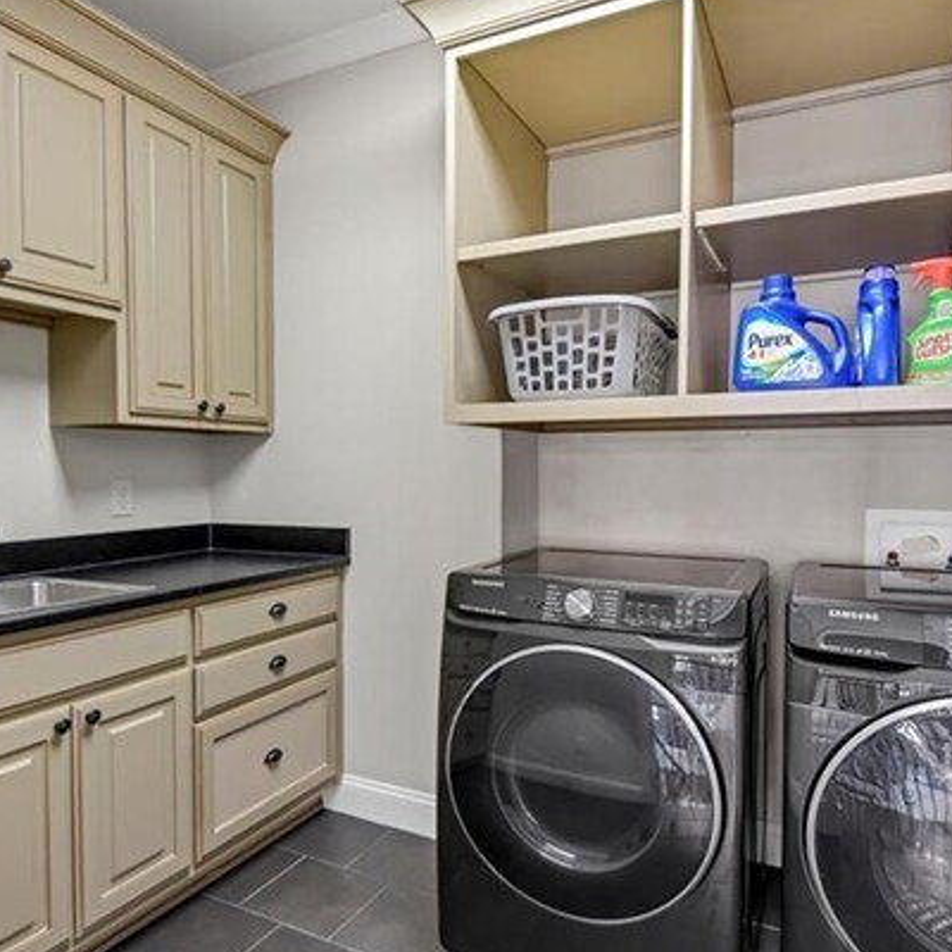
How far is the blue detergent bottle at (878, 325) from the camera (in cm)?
154.4
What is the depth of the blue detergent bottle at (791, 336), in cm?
160.4
